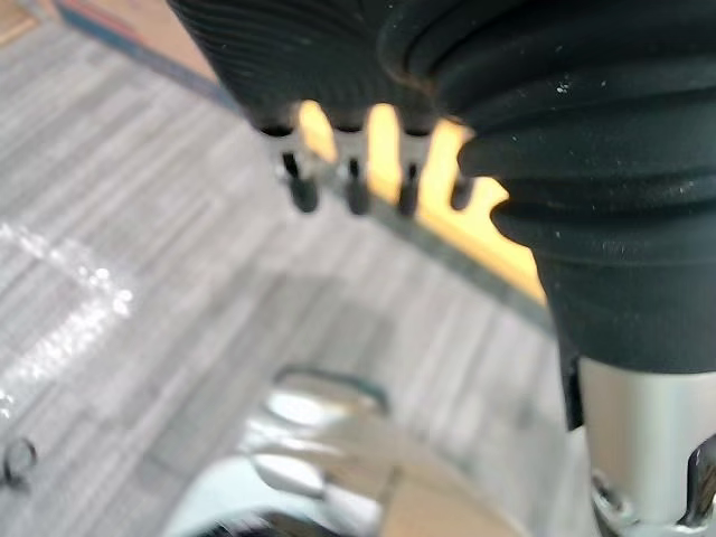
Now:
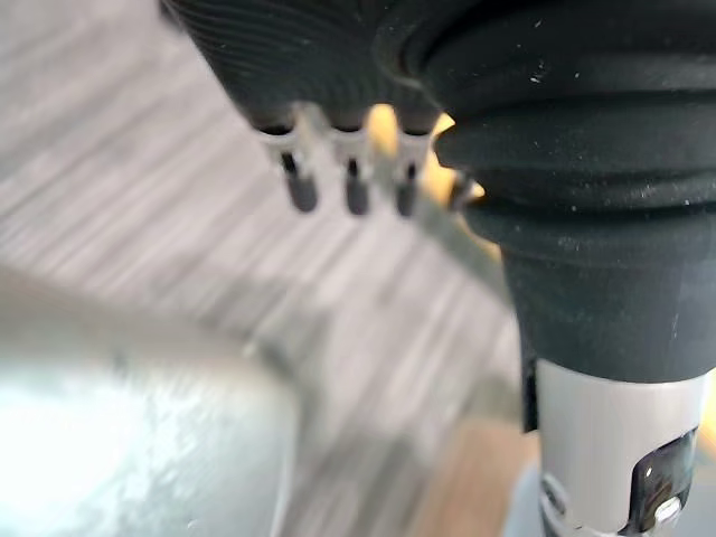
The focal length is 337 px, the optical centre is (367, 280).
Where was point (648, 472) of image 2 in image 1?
on the gripper
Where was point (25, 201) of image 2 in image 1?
[193, 401]
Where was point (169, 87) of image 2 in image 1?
[294, 257]
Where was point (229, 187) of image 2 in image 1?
[359, 344]
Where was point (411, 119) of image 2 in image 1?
on the gripper
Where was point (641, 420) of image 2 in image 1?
on the gripper
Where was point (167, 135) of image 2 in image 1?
[299, 305]
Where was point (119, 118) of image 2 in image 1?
[258, 298]
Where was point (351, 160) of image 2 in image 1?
on the gripper
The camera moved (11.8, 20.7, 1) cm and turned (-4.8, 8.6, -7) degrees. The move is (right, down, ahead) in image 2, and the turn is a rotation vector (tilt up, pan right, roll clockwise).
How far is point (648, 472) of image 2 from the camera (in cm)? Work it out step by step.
Match in image 1: it moves with the camera, so can't triangulate
Estimated depth ≈ 8.9 cm
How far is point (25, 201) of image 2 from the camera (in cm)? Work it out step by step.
Match in image 1: (193, 401)
Lens distortion: small
Corrected for the turn = (193, 401) rotated by (4.8, -8.6, 7) degrees = (115, 354)
Disparity in y = 354 - 201 = 153 px
Pixels from centre = 354 - 280 = 74 px
Depth = (focal length · move down - pixels from centre · move ahead) / disparity = (337 · 20.7 - 74 · 1) / 153 = (6975.9 - 74) / 153 = 6901.9 / 153 = 45.1 cm
